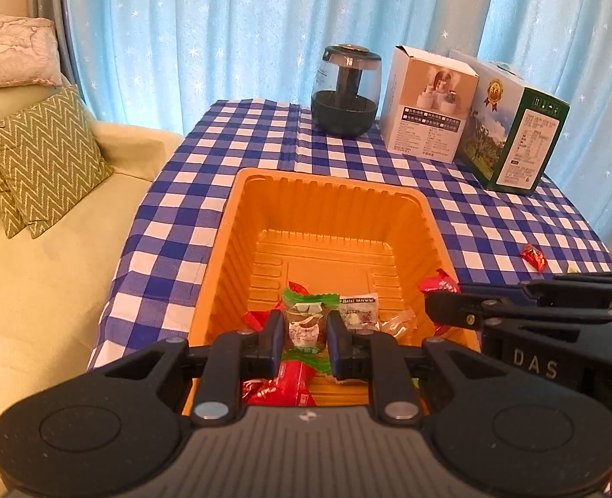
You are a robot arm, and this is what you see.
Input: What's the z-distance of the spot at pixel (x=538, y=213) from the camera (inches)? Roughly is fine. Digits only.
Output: 19
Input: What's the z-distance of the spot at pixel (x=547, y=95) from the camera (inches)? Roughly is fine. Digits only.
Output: 15
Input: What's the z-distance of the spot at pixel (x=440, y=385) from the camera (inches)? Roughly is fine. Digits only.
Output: 3
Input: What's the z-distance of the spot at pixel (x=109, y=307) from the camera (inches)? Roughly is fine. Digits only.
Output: 11
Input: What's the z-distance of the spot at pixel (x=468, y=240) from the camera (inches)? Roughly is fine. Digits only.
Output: 16
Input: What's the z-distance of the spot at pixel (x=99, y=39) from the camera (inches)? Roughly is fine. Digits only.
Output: 32
